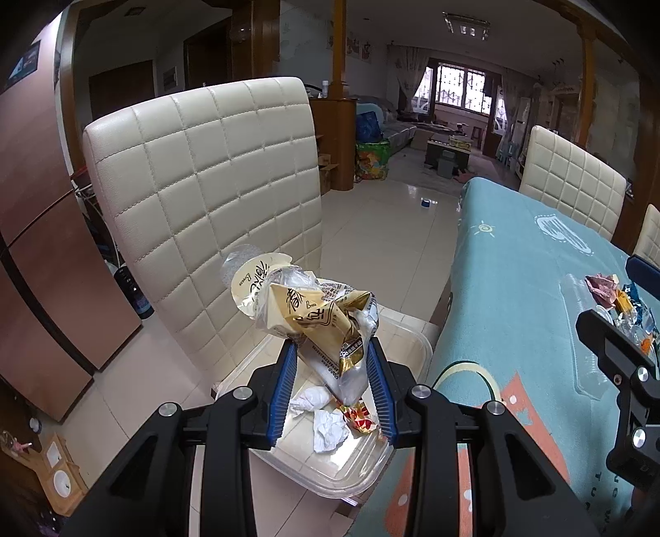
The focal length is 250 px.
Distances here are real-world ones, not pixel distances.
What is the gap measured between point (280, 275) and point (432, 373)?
161mm

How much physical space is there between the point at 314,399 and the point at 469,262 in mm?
320

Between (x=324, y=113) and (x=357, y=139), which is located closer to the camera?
(x=324, y=113)

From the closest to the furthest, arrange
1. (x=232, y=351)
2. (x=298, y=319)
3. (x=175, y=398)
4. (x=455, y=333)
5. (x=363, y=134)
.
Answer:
(x=298, y=319), (x=455, y=333), (x=232, y=351), (x=175, y=398), (x=363, y=134)

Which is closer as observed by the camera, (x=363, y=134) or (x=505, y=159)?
(x=363, y=134)

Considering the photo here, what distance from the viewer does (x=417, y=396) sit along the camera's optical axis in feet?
0.24

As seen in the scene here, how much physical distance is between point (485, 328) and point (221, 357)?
0.42m

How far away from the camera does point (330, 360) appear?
0.11 meters

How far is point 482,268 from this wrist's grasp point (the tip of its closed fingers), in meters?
0.22

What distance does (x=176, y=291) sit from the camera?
29.4 cm

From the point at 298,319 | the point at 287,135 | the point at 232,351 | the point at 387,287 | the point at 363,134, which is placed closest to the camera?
the point at 298,319

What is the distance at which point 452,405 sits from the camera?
0.227ft

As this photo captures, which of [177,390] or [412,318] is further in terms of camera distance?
[177,390]

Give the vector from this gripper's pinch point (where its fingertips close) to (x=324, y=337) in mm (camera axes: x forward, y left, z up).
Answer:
(-21, 3, 10)

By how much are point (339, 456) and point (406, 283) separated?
1103 millimetres

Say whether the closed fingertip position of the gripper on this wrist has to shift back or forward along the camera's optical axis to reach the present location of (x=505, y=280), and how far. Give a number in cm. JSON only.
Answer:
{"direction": "forward", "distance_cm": 10.4}

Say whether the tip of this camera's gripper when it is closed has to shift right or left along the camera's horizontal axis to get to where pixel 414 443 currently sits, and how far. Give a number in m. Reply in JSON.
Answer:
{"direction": "right", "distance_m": 0.026}

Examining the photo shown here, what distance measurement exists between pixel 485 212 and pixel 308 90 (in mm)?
2222

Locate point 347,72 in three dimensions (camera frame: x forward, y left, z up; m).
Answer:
(2.917, -0.262, 3.197)

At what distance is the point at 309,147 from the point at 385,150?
2267 mm

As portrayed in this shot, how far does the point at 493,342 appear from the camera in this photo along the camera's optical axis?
177 mm

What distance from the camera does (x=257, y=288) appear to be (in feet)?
0.43

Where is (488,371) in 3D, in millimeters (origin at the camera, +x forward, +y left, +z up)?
(157, -121, -69)

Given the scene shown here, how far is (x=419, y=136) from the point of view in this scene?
12.157 feet

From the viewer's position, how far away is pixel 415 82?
400.2 centimetres

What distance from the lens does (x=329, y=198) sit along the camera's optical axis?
2086 millimetres

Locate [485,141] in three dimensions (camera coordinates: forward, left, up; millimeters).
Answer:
(4030, -3289, 2953)
